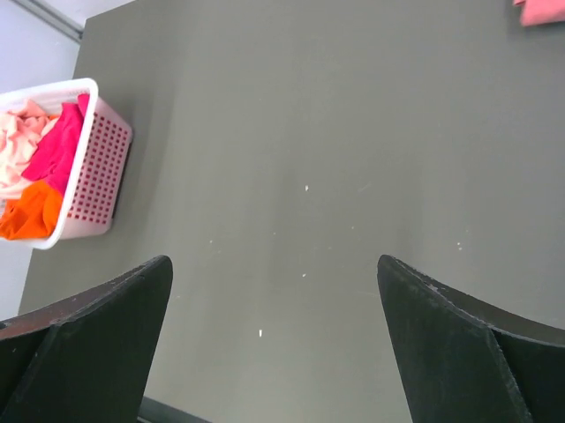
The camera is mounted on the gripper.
- Next, the distance between the point at (434, 106) and the point at (85, 355). Measure in meters. Tell me briefly.
- About 0.397 m.
- Figure out the depth difference between the point at (230, 142) and the closer point at (434, 106)
Measure in meters. Tell me briefly.
- By about 0.125 m.
- Would you say the point at (553, 241) or the point at (263, 320) is farther from the camera? Tell me briefly.
- That's the point at (263, 320).
- i need the depth for the point at (85, 355)
Measure in meters. Tell me briefly.
- Estimated at 0.082 m.
- What's the depth to the point at (47, 144)? Measure in meters. Tell me briefly.
- About 0.569 m.
- What's the depth of the point at (448, 141) in this frame? Measure in meters. Tell me briefly.
- Around 0.364 m.
